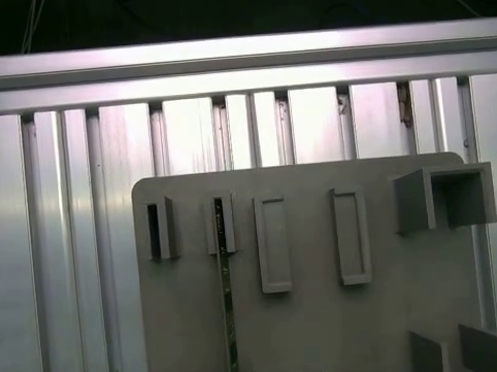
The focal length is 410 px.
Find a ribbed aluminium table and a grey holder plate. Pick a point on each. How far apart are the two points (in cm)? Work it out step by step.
Ribbed aluminium table: pixel (27, 293), depth ≈ 24.9 cm
Grey holder plate: pixel (317, 325), depth ≈ 24.8 cm
Difference in the image plane ≈ 17.9 cm
Depth difference = 24.9 - 24.8 = 0.1 cm
Total distance = √(difference in the image plane² + depth difference²) = √(17.9² + 0.1²) = 17.9 cm
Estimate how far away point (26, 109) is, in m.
0.252
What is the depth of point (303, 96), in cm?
25.9
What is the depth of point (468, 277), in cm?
25.3
